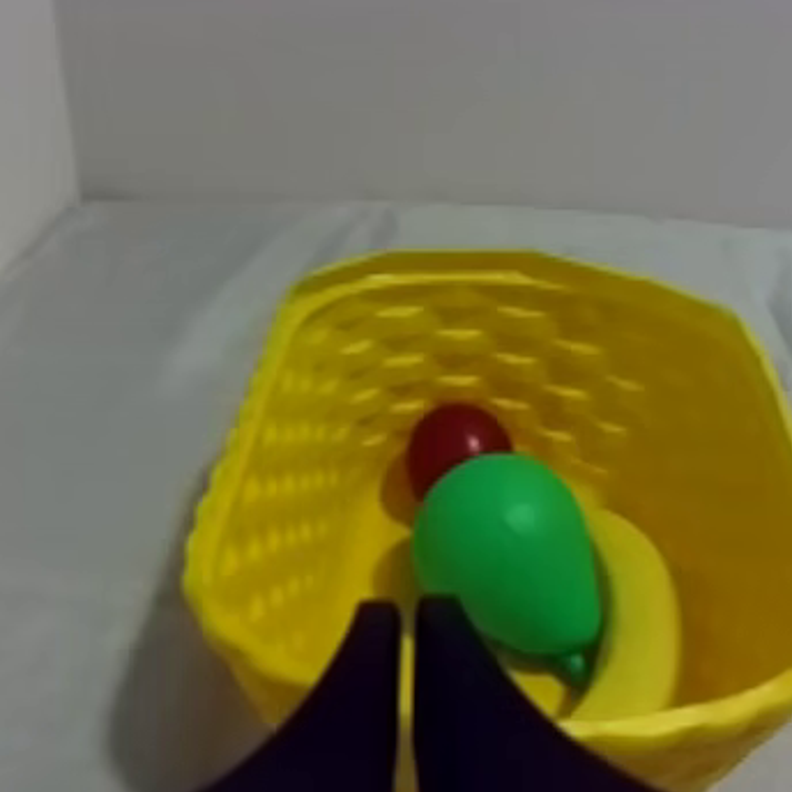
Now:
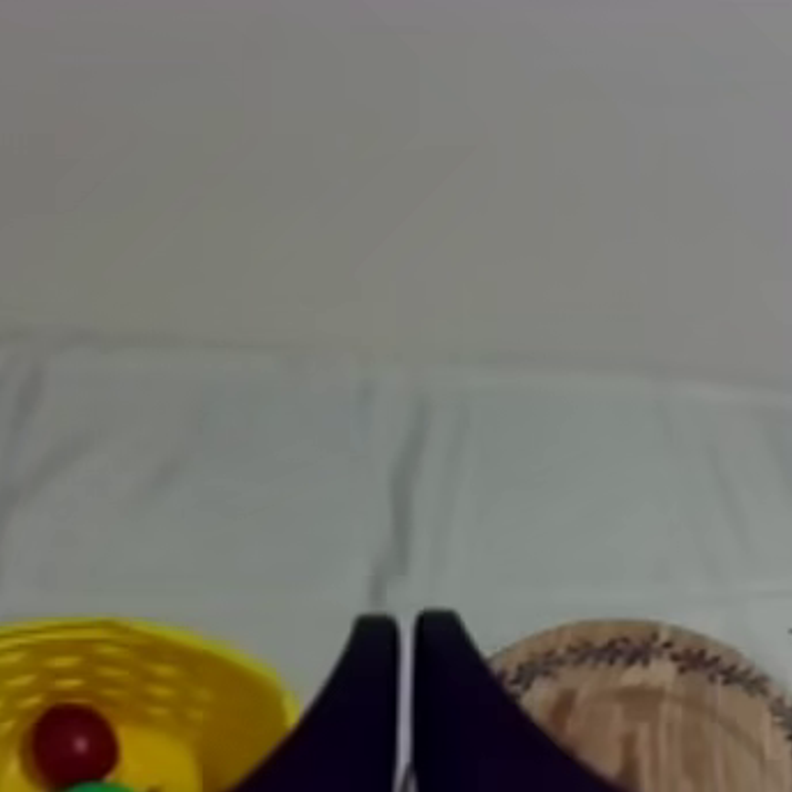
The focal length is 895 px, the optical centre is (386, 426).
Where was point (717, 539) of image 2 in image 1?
out of view
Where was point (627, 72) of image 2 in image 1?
out of view
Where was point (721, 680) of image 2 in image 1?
out of view
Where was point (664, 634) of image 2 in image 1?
out of view
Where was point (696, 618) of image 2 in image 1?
out of view
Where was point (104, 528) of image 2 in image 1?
hidden
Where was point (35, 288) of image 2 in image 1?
[389, 147]
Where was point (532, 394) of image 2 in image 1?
out of view
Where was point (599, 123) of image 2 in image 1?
out of view
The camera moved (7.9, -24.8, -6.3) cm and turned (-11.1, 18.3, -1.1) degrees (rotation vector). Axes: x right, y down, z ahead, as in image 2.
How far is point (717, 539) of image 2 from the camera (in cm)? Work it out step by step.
In image 1: out of view, so can't triangulate
Estimated depth ≈ 72.1 cm
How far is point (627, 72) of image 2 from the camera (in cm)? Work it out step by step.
In image 1: out of view, so can't triangulate
Estimated depth ≈ 59.3 cm
